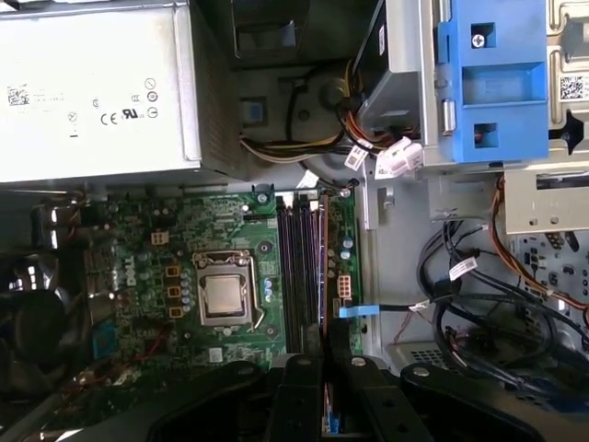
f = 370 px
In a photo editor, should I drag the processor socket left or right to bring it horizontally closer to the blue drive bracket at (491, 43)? right
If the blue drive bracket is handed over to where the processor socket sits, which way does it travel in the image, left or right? left
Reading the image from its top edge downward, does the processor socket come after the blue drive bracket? yes
